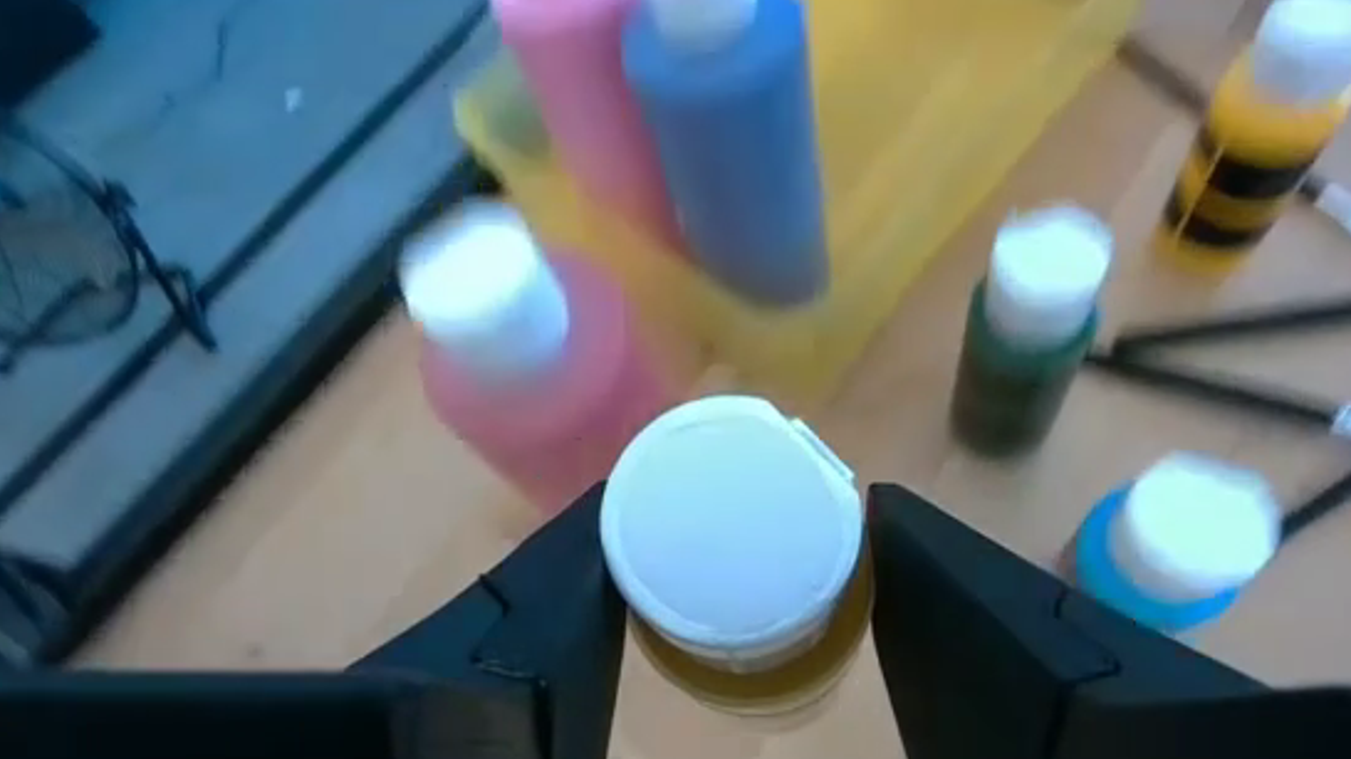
- I'm about to grab the white-capped yellow paint bottle. How wide is it? Round it. Write numbers in words.
- Three centimetres
- Could you estimate how far the white-capped yellow paint bottle is from the camera? Round it. Write numbers in words.
- Eight centimetres
